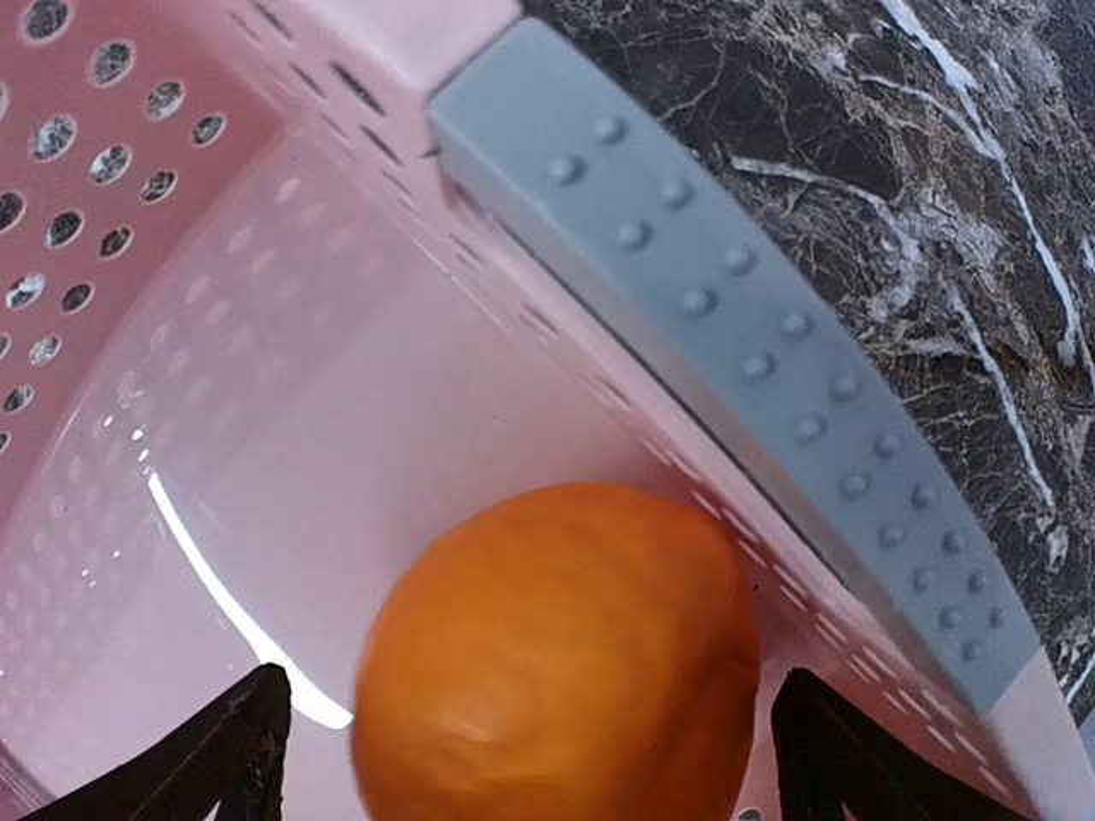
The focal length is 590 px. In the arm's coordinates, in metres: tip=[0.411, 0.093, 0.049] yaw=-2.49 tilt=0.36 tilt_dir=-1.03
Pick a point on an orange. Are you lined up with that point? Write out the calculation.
Orange: at (556, 659)
Spot straight below the gripper: (533, 709)
Offset right in the picture ≈ 0.003 m
Offset up in the picture ≈ 0.018 m
Picture right, in the arm's axes = (cos(yaw), sin(yaw)) = (cos(-2.49), sin(-2.49)) = (-0.795, -0.606)
Picture up, in the arm's axes = (-sin(yaw), cos(yaw)) = (0.606, -0.795)
Move = offset right * picture right + offset up * picture up = 0.003 * (-0.795, -0.606) + 0.018 * (0.606, -0.795) = (0.009, -0.016) m
Target = tip + move = (0.411, 0.093) + (0.009, -0.016) = (0.420, 0.077) m
Distance to move = sqrt(0.009^2 + (-0.016)^2) = 0.018 m
Lined up (within 0.02 m)? 0.018 < 0.02, so yes
